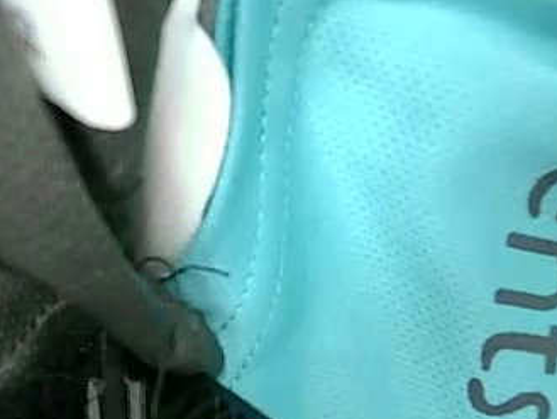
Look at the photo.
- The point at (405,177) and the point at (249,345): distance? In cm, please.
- 3.8 cm
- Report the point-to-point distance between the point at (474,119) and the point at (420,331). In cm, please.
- 3.6 cm
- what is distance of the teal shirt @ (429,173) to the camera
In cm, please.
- 13.2 cm
